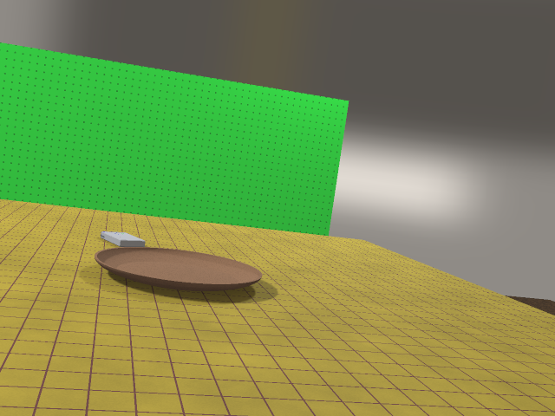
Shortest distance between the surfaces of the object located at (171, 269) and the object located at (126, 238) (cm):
7.1
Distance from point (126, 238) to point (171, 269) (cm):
13.2
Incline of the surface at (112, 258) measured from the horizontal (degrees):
25
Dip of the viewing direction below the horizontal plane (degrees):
4
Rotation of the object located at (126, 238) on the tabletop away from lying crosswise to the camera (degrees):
50
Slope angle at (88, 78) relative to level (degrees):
90
